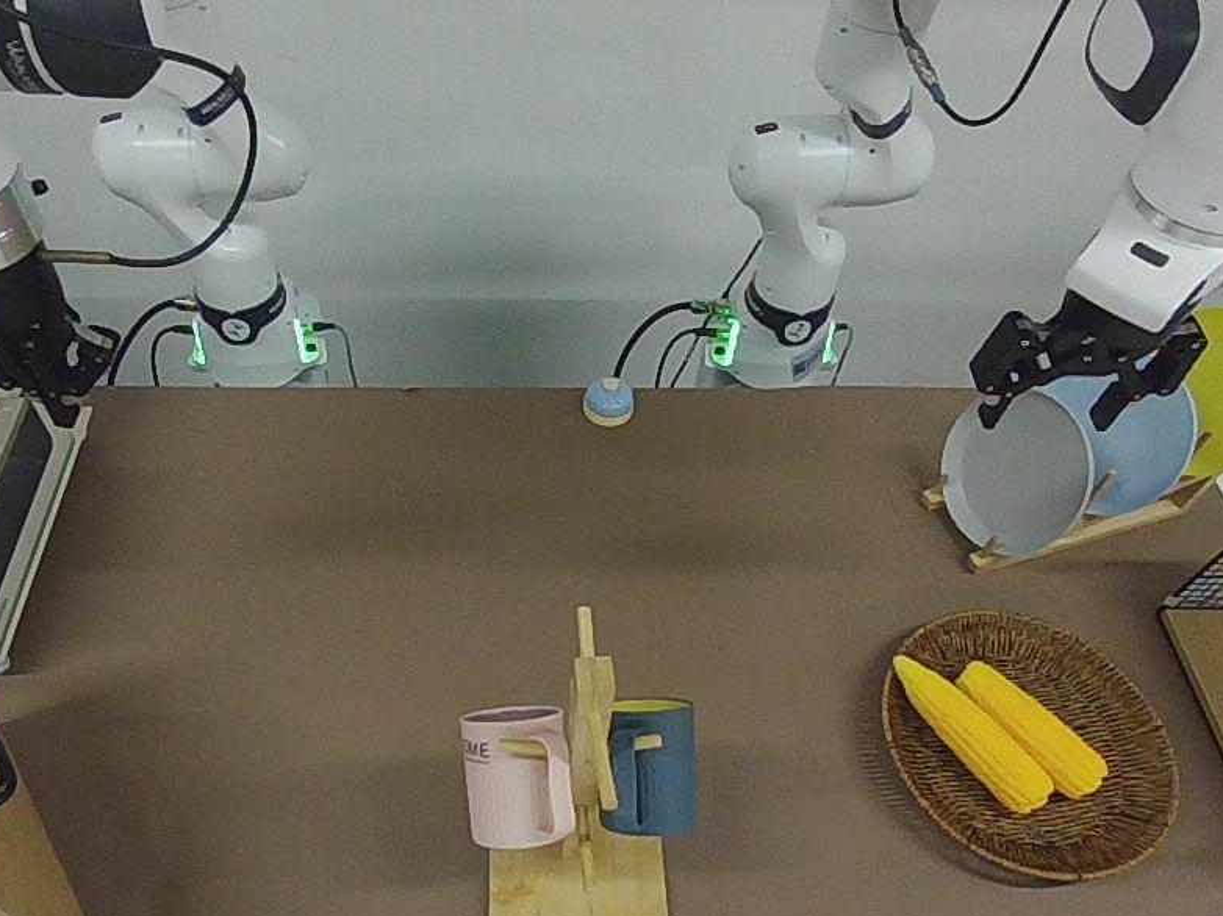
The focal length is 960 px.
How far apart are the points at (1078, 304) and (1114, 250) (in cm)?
7.9
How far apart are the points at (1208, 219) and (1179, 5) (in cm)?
12.1
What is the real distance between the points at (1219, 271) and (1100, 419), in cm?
20.0
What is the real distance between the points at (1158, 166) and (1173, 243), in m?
0.047
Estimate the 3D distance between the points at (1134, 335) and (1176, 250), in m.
0.078
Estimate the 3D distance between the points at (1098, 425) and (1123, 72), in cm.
28.0
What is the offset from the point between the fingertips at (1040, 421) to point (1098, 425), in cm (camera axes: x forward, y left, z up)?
-0.7, -4.3, -0.5
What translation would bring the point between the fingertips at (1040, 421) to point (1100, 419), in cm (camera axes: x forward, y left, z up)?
-0.7, -4.4, 0.0
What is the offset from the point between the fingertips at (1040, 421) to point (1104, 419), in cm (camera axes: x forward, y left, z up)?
-1.3, -4.4, -0.1
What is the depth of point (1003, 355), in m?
0.699
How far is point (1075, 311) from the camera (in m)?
0.667
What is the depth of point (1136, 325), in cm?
64.1
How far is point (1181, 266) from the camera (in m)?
0.577
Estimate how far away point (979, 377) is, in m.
0.726
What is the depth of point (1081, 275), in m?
0.593
